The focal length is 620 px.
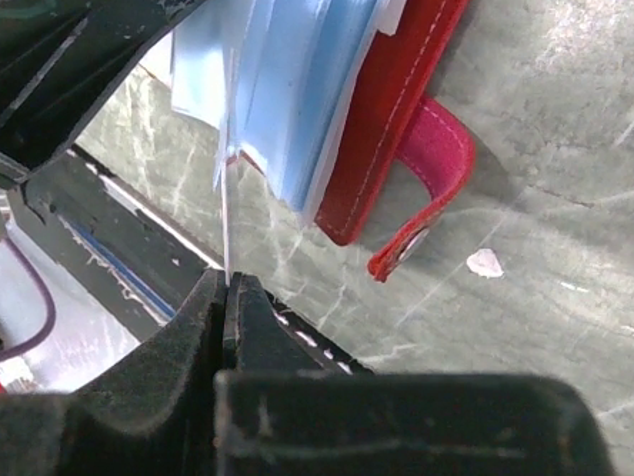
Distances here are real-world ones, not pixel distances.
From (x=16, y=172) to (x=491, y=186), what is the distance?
5.07 inches

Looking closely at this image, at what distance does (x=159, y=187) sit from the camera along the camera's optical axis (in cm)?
28.2

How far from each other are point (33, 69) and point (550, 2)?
126 mm

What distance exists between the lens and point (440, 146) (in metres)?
0.156

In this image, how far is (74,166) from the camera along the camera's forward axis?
0.340 meters

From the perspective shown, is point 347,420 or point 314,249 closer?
point 347,420

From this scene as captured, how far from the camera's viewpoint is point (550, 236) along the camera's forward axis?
0.153 metres

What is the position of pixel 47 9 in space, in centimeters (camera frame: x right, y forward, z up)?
(-6.7, 14.7, 5.7)

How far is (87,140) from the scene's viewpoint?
0.314 m

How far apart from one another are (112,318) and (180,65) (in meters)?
0.249

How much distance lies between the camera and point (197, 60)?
0.631 feet

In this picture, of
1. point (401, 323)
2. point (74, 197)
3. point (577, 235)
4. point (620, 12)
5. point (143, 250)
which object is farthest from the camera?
point (74, 197)

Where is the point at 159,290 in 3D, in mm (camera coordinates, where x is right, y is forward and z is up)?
(-87, 335, -29)

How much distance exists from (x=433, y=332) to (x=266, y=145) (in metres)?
0.078

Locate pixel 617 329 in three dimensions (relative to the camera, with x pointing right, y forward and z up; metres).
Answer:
(0.070, 0.153, -0.021)

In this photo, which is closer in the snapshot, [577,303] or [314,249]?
[577,303]

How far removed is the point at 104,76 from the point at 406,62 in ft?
0.285

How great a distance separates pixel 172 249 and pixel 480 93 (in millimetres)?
192

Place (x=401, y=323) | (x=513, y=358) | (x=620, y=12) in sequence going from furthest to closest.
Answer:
1. (x=401, y=323)
2. (x=513, y=358)
3. (x=620, y=12)

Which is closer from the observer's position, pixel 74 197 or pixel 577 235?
pixel 577 235

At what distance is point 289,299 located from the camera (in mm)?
249

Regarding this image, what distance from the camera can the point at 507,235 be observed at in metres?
0.161

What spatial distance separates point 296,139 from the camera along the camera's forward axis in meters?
0.172
